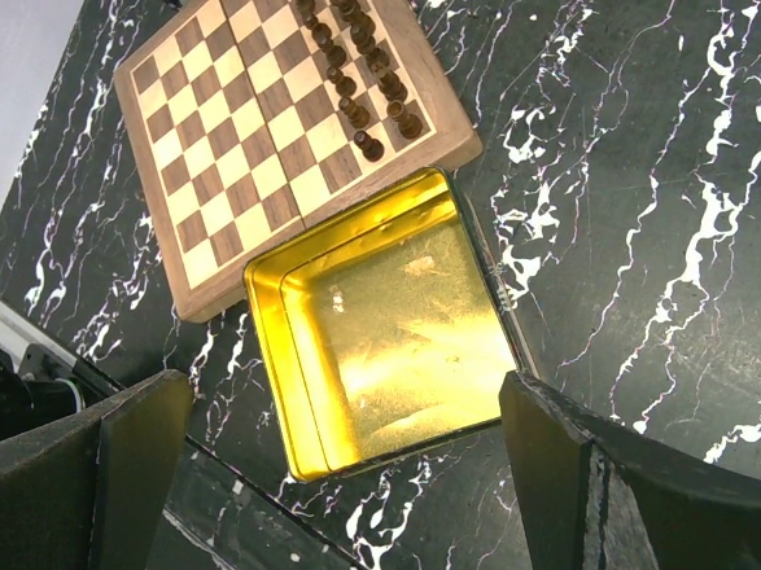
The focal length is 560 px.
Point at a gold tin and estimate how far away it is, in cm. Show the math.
Location: (383, 342)
Opposite edges: (329, 220), (414, 448)
Apparent span = √((414 − 329)² + (448 − 220)²) = 243 px
Real span ≈ 17.5 cm
Depth = focal length × real span / apparent span = 560 × 17.5 / 243 = 40.3 cm
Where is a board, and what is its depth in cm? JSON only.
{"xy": [253, 167], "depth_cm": 47.0}
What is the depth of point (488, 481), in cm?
37.5
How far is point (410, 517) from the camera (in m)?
0.395
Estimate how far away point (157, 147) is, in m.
0.526
